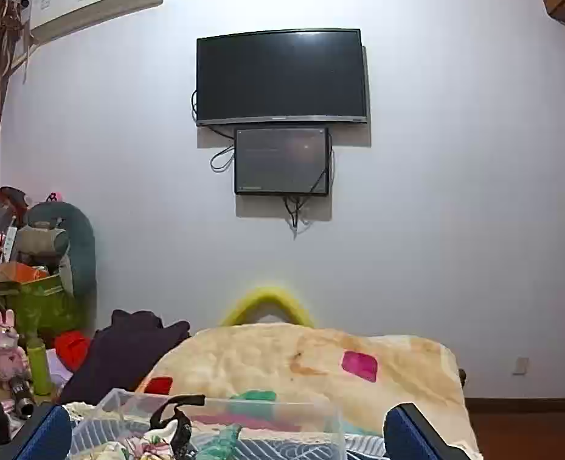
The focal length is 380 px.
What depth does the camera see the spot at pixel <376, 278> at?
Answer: 159 cm
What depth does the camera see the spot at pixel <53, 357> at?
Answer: 104 cm
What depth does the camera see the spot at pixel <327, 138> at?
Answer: 152 cm
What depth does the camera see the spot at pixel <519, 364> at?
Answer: 151 cm
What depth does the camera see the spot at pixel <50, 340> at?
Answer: 111 cm
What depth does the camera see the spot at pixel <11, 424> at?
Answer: 66 cm
